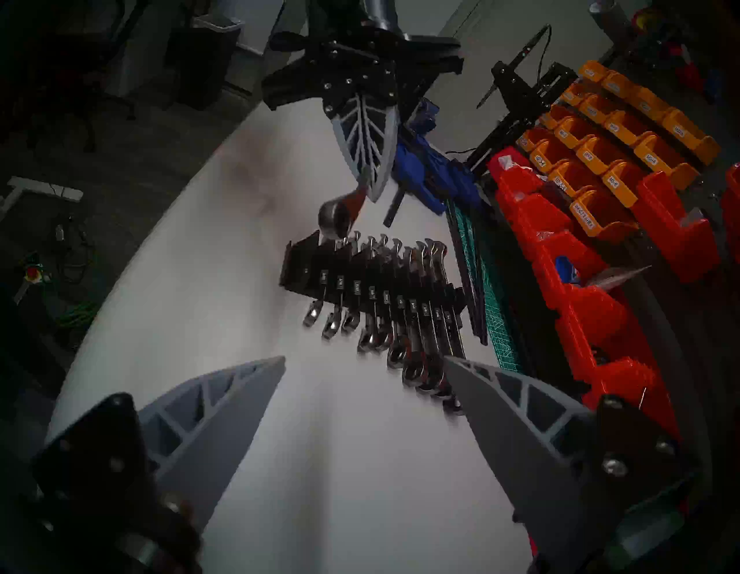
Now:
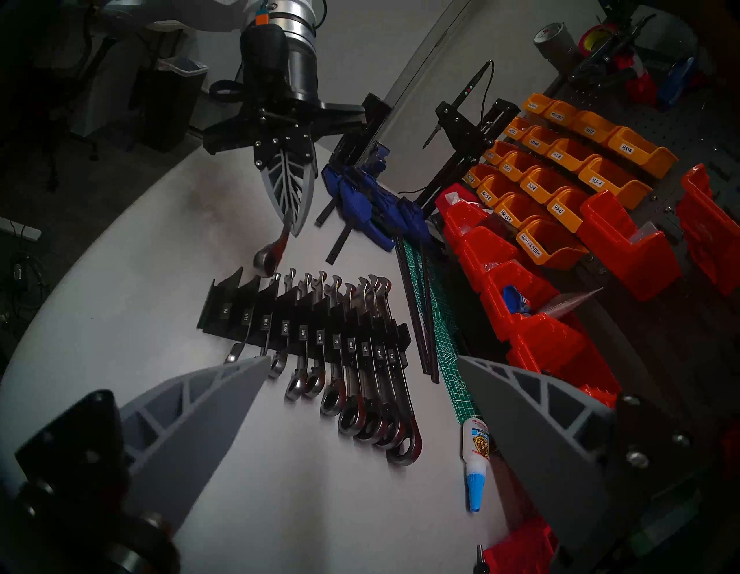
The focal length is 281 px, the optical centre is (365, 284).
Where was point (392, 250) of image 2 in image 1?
[443, 214]
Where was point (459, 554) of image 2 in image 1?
[501, 500]
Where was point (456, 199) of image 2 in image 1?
[509, 163]
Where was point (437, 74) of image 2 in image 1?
[483, 27]
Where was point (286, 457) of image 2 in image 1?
[361, 401]
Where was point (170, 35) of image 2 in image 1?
out of view
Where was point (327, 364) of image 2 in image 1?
[393, 322]
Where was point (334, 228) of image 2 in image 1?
[390, 189]
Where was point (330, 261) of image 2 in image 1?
[387, 223]
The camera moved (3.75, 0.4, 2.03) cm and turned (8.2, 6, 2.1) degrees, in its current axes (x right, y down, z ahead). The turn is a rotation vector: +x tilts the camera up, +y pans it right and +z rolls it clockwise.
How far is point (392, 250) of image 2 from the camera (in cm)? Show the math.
In image 1: (443, 214)
Lens distortion: small
Without the rotation = (443, 214) rotated by (-8.2, -6, -2.1) degrees = (409, 254)
Parallax in x = 409 − 392 = 17 px
Pixels from centre = 409 − 365 = 44 px
Depth = (focal length × move right − pixels from centre × move ahead) / parallax = (281 × 3.75 − 44 × 2.03) / 17 = (1053.75 − 89.32) / 17 = 964.43 / 17 = 56.7 cm
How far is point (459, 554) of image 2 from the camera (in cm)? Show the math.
In image 1: (501, 500)
Lens distortion: too large to triangulate
Depth ≈ 21.6 cm
